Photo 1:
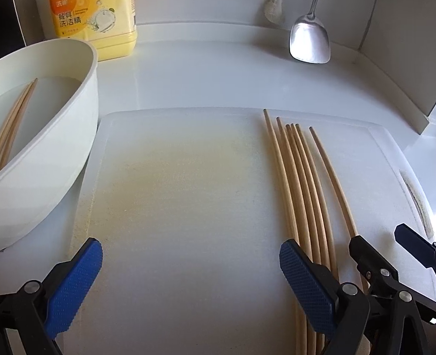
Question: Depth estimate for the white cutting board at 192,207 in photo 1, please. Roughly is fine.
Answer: 16 cm

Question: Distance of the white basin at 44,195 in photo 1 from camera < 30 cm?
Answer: yes

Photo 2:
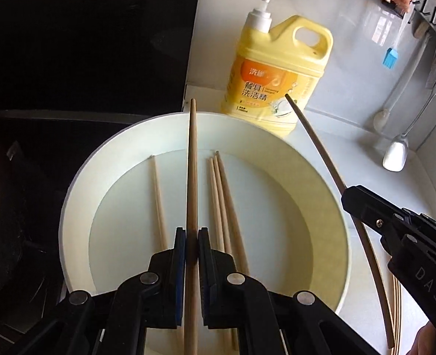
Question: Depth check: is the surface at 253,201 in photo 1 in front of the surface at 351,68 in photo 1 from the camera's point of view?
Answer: yes

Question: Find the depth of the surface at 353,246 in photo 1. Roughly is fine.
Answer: 14 cm

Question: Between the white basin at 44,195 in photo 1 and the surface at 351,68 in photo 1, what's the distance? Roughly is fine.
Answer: 62 cm

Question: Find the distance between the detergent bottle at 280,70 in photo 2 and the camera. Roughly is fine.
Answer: 29 cm

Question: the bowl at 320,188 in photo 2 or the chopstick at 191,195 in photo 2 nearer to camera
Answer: the chopstick

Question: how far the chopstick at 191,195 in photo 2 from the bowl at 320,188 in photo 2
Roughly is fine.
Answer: 19 cm

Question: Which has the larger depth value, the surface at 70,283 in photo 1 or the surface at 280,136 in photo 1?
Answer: the surface at 280,136 in photo 1

